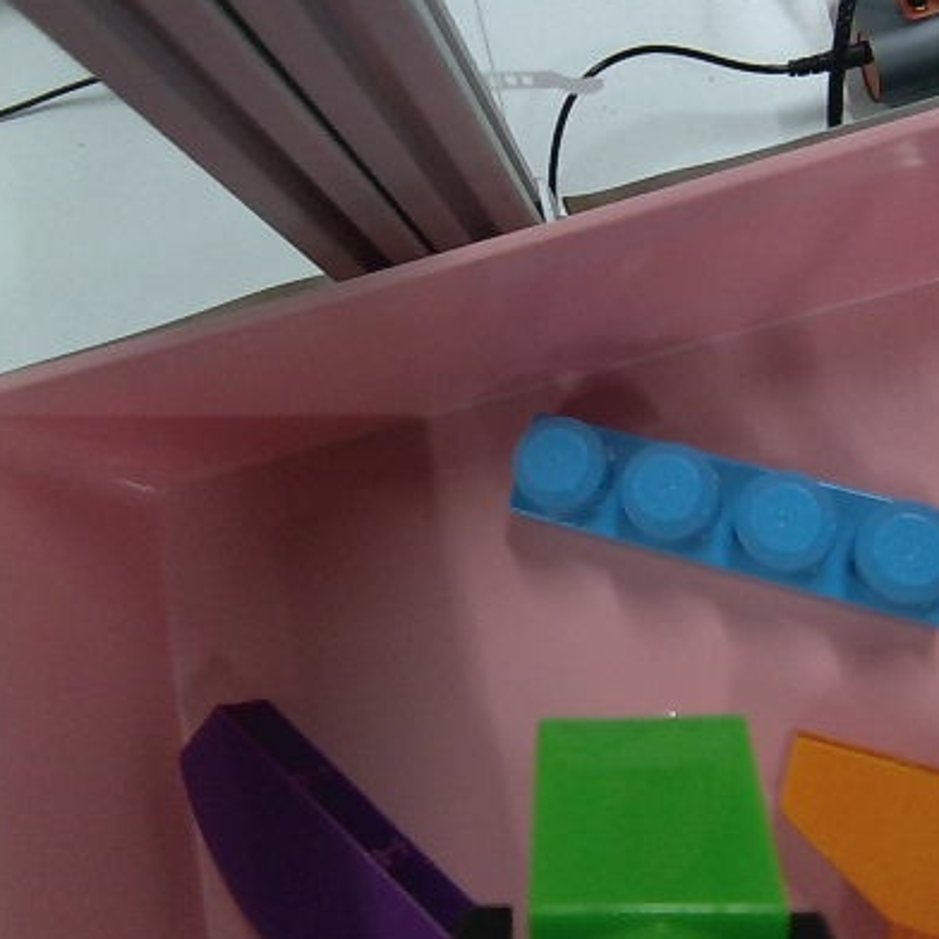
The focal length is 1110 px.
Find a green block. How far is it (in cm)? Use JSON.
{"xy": [652, 834], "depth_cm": 14.5}
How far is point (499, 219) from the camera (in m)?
0.308
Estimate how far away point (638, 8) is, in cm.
51.0
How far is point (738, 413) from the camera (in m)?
0.344
